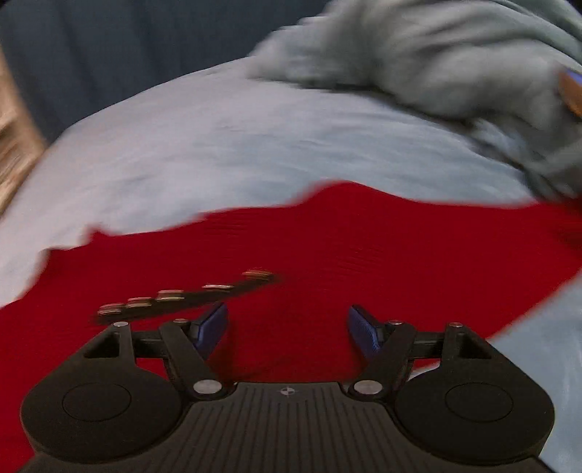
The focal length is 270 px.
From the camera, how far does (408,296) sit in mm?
172

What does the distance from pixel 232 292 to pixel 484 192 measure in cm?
28.4

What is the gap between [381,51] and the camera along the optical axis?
387 mm

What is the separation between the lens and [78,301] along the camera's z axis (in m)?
0.191

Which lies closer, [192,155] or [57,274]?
[57,274]

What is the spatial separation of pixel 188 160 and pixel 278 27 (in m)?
0.876

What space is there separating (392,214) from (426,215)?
0.103 ft

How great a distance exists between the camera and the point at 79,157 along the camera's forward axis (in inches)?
21.27

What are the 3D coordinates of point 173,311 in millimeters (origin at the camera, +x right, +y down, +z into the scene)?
(-85, 49, 180)

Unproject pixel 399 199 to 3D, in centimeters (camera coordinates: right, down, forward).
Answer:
(9.5, -3.8, 22.3)

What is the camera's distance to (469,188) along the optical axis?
25.8cm

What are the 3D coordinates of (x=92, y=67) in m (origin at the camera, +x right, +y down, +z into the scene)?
(-0.764, -0.675, 0.666)

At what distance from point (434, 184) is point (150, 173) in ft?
1.283

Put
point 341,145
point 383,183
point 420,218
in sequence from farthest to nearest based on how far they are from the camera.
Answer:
point 341,145 → point 383,183 → point 420,218

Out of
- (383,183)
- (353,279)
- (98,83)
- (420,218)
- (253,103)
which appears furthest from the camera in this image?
(98,83)

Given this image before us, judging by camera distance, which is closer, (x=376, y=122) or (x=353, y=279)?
(x=353, y=279)

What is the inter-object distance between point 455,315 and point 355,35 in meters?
0.492

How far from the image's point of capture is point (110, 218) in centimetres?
30.9

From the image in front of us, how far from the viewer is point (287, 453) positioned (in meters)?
0.038

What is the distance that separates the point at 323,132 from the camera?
1.217 feet

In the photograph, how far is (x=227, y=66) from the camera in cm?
83.0

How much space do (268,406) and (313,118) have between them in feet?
1.438

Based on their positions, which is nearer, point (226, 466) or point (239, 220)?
point (226, 466)
